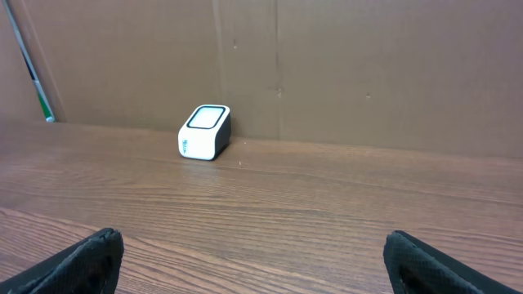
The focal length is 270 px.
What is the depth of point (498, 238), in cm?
33.7
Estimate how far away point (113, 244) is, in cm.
8.8
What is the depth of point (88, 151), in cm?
65.5
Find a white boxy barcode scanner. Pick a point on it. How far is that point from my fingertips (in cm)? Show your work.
Where the fingertips would meet: at (258, 243), depth ≈ 9.5 cm
White boxy barcode scanner: at (204, 135), depth ≈ 55.8 cm
Forward = object depth - fingertip depth = 55.8 - 9.5 = 46.3 cm
Right of the fingertips ≈ -11.4 cm
Down from the fingertips ≈ -5.7 cm
Distance = √(forward² + right² + down²) = √(46.3² + (-11.4)² + (-5.7)²) = 48.0 cm
